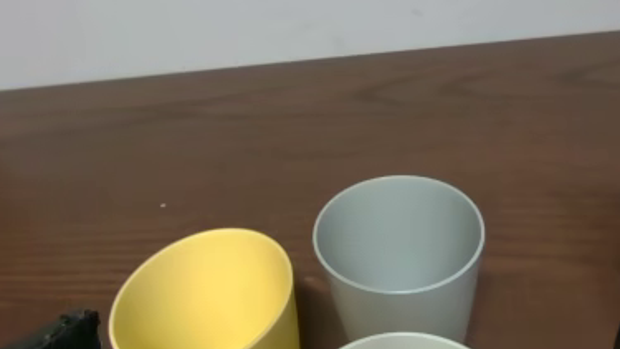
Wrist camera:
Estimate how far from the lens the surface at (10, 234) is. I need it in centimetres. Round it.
44cm.
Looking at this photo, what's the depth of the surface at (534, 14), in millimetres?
549mm.
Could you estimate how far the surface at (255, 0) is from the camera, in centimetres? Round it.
57cm.
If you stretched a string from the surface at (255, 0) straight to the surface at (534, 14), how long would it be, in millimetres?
300mm.
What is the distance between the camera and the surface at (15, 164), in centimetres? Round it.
52cm.
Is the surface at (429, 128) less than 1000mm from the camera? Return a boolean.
True
